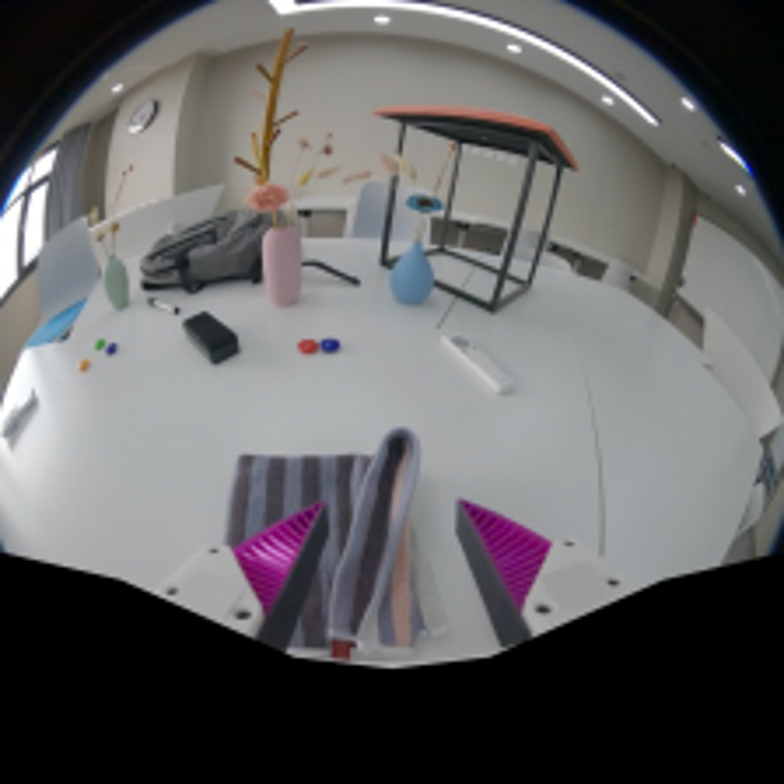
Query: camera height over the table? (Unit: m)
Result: 0.256 m
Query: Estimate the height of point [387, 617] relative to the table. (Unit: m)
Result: 0.022 m
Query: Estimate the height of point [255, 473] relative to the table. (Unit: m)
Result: 0.024 m
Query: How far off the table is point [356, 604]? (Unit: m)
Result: 0.029 m
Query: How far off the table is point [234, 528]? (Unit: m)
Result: 0.022 m
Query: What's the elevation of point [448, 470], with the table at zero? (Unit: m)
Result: 0.000 m
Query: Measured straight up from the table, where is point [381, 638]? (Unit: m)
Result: 0.021 m
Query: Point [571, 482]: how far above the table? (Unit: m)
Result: 0.000 m
